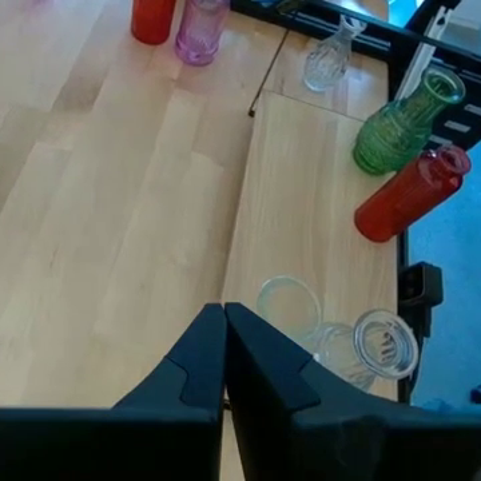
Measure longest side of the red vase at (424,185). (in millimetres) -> 133mm or so.
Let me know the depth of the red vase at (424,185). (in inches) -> It's 16.8in away.
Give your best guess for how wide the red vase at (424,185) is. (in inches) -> 1.9in or so.
